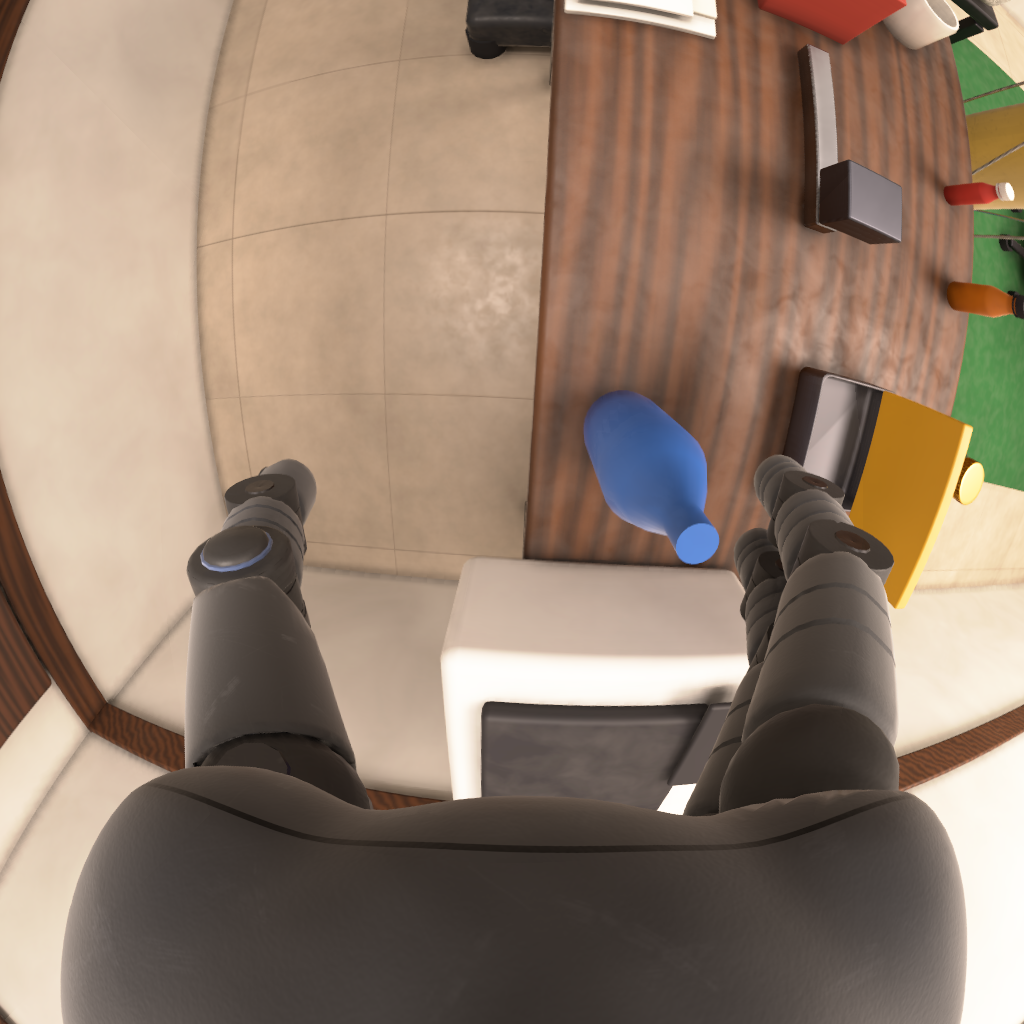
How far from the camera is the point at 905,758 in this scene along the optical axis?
692 millimetres

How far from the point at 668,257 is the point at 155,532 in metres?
1.38

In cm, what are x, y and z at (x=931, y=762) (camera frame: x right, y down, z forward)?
(108.5, 64.8, 65.4)

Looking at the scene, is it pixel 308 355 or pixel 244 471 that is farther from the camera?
pixel 244 471

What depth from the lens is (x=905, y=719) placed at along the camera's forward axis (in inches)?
32.50

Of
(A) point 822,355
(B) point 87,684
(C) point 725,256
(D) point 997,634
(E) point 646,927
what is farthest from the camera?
(D) point 997,634

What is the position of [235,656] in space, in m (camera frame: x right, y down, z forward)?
(-0.045, 0.024, 0.061)

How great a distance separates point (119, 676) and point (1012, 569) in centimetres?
390.1

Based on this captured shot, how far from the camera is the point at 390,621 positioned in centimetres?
123.1

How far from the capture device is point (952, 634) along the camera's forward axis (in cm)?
111.0

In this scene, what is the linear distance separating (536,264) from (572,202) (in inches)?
29.16

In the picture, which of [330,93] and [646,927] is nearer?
[646,927]

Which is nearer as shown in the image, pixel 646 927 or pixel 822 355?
pixel 646 927

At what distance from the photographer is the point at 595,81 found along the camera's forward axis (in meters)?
0.29

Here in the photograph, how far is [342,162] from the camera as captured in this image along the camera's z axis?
0.88 meters

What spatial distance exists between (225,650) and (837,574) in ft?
0.36

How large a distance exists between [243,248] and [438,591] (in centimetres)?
122.7

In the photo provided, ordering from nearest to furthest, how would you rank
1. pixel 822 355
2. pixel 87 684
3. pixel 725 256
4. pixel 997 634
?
1. pixel 725 256
2. pixel 822 355
3. pixel 87 684
4. pixel 997 634

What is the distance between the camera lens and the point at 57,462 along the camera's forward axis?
0.63 meters

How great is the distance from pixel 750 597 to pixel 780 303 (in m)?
0.41

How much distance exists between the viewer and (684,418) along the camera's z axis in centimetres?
44.0

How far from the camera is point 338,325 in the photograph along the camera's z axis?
1.09 m

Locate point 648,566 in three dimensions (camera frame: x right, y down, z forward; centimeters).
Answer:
(16.1, 6.4, 50.8)
